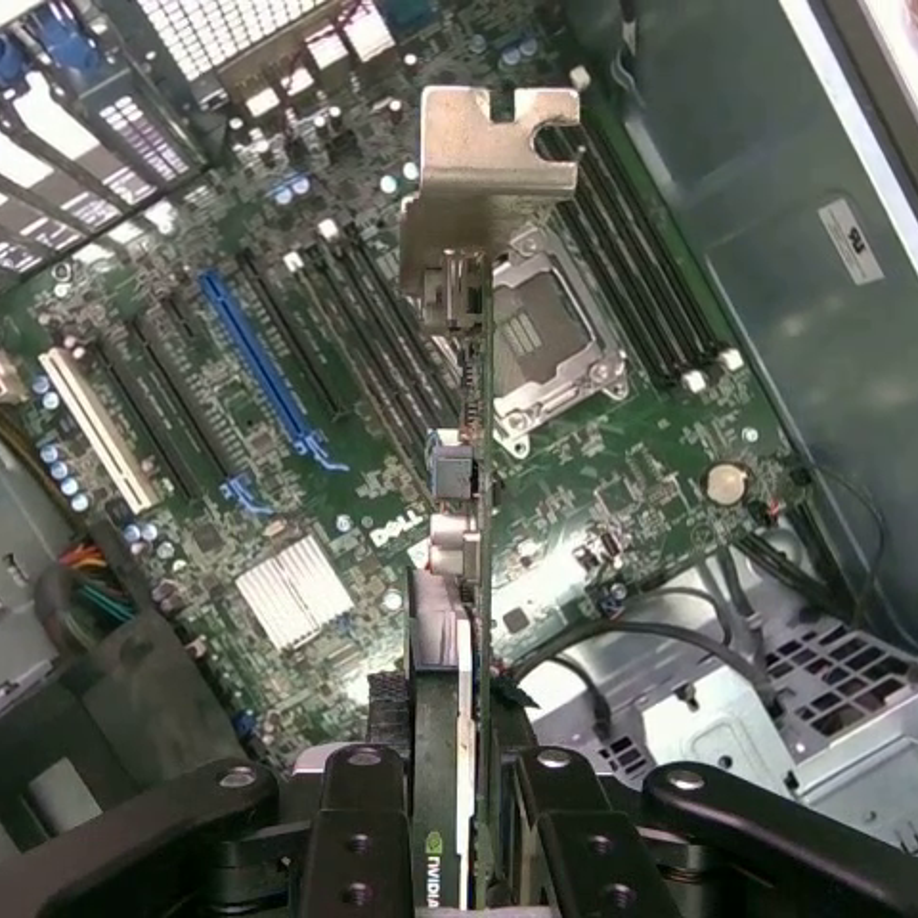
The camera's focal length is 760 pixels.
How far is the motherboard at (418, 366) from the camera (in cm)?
36.7
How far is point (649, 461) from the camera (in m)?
0.371
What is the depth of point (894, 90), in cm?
21.3
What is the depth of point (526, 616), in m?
0.376
